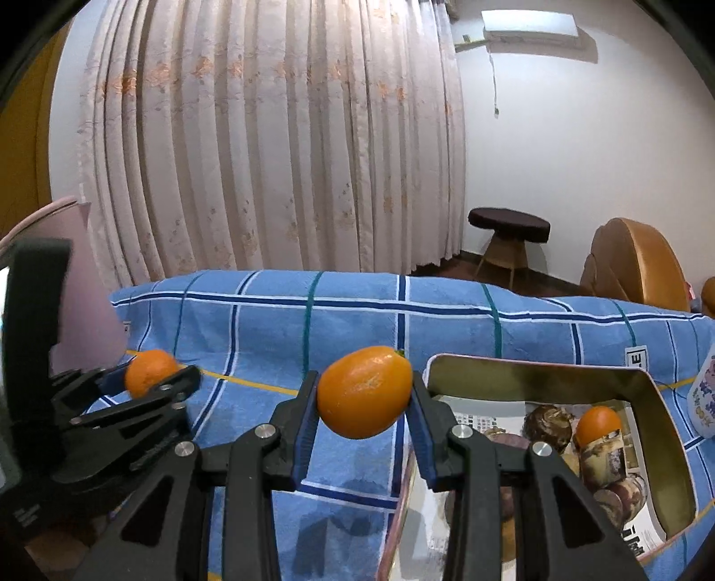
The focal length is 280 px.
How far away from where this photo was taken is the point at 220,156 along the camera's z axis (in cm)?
75.2

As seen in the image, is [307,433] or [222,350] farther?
[222,350]

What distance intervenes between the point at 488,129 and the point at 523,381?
7.816 ft

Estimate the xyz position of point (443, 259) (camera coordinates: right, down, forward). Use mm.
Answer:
(711, -409, 2250)

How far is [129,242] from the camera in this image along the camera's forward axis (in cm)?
59.3

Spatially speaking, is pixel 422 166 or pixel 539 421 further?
pixel 422 166

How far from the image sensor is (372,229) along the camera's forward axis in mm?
1393

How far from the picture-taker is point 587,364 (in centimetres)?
16.7

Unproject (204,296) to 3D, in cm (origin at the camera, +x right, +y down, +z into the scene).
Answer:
(-16.4, -1.2, 25.6)

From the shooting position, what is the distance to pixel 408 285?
230 mm

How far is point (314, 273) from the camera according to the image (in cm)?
26.1

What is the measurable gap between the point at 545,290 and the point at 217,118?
2274 mm

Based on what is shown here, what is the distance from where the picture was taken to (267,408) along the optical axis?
7.72 inches

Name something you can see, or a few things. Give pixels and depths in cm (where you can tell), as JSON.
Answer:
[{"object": "oval orange", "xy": [363, 391], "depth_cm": 9.0}, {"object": "open tin", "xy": [660, 411]}]

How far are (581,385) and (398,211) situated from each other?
4.981 ft

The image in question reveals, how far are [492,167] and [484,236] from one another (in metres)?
0.621

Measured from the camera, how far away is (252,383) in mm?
217

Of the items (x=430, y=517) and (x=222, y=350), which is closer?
(x=430, y=517)
